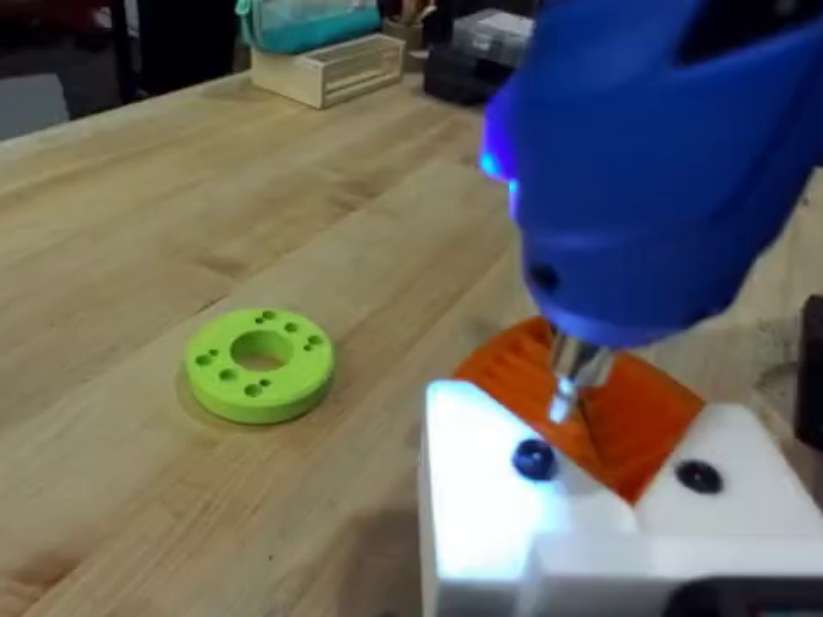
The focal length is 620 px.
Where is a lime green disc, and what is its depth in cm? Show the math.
Location: (259, 352)
Endpoints: (186, 365), (333, 365)
Apparent size = 333 - 186 = 147 px
Physical size ~ 8.6 cm
Distance from the camera = focal length * physical size / apparent size = 620 * 8.6 / 147 = 36.3 cm
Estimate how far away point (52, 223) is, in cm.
49.6
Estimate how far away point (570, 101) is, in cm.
8.6
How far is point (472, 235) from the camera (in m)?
0.57
